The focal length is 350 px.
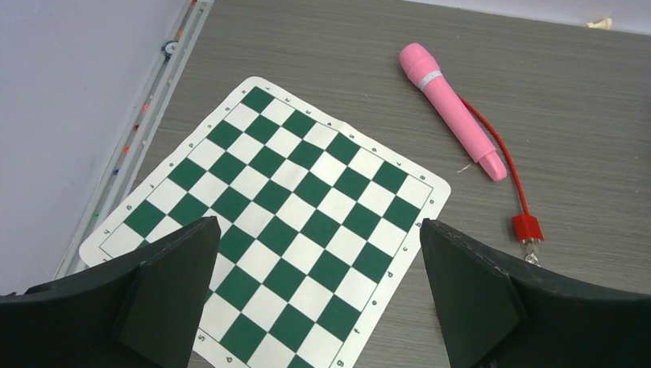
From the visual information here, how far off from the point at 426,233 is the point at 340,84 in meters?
0.421

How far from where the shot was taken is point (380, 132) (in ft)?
1.616

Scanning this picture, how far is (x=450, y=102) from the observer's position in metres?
0.481

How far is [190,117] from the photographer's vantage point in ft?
1.611

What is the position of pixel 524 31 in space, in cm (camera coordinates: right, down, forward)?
(34.5, -26.5, 59.7)

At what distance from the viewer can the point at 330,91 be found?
521mm

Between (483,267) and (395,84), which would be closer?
(483,267)

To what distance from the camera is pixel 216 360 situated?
35.8 cm

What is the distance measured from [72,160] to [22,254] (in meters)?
0.123

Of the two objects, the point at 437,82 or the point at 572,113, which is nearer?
the point at 437,82

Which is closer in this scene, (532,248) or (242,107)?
(532,248)

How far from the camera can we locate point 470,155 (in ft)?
1.533

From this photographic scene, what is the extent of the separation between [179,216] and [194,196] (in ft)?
0.101

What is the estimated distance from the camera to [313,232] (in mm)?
423

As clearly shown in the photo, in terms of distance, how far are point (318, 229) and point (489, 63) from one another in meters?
0.396

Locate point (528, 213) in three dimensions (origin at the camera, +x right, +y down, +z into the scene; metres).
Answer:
(0.255, 0.037, 0.434)

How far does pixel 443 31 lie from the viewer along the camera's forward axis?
588mm

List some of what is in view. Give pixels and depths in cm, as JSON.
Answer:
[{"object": "chess mat", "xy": [306, 200], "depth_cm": 44.1}]
